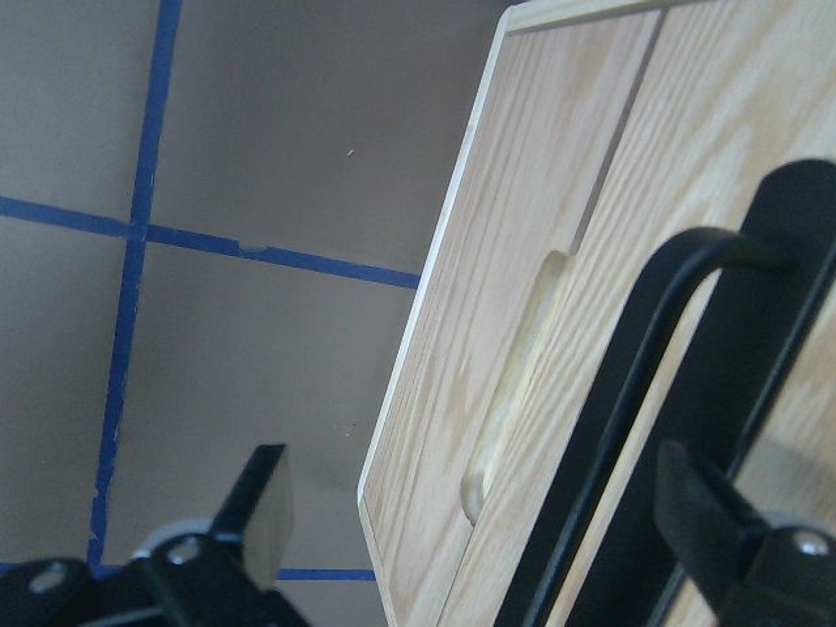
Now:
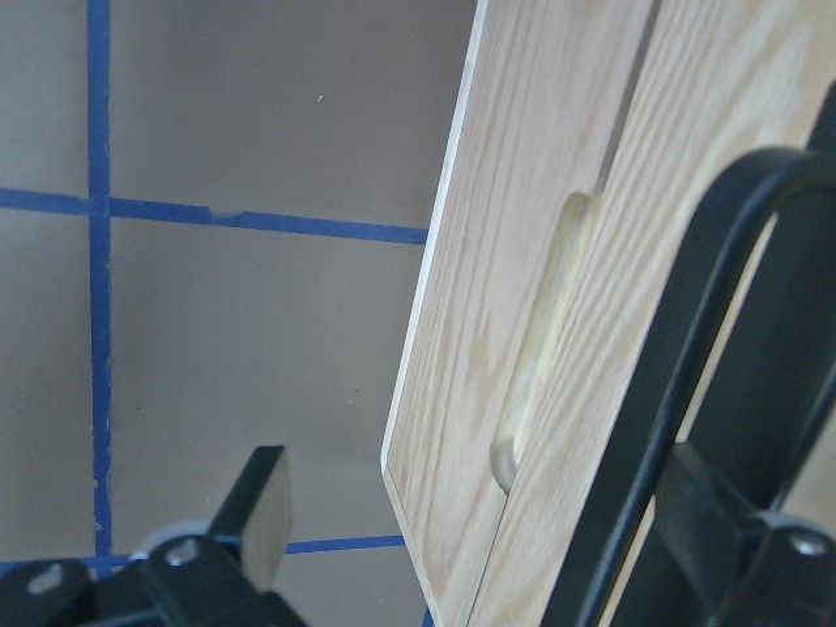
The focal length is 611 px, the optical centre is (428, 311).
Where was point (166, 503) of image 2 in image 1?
[160, 516]
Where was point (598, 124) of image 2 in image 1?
[581, 195]
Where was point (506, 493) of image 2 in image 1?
[472, 524]
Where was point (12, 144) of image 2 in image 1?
[68, 170]
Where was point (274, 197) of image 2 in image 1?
[294, 237]
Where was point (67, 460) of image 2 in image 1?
[73, 464]
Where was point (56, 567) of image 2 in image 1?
on the gripper
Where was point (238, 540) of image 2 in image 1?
on the gripper
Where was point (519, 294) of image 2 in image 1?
[504, 340]
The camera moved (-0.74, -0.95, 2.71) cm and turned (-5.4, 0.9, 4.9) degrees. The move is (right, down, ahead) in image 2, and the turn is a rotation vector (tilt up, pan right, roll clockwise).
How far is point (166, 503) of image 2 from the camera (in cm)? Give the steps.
In image 1: (160, 516)
Lens distortion: small
With the camera's turn undone = (160, 516) rotated by (5.4, -0.9, -4.9) degrees = (172, 477)
Disparity in y = 477 − 503 = -26 px
Pixels from centre = 477 − 311 = 166 px
Depth = (focal length × move down − pixels from centre × move ahead) ÷ disparity = (611 × (-0.95) − 166 × 2.71) ÷ (-26) = (-580.45 − 449.86) ÷ (-26) = -1030.31 ÷ (-26) = 39.6 cm
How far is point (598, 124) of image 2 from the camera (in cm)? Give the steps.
In image 1: (581, 195)
Lens distortion: small
With the camera's turn undone = (581, 195) rotated by (5.4, -0.9, -4.9) degrees = (561, 122)
Disparity in x = 561 − 598 = -37 px
Pixels from centre = 561 − 428 = 133 px
Depth = (focal length × move right − pixels from centre × move ahead) ÷ disparity = (611 × (-0.74) − 133 × 2.71) ÷ (-37) = (-452.14 − 360.43) ÷ (-37) = -812.57 ÷ (-37) = 22.0 cm
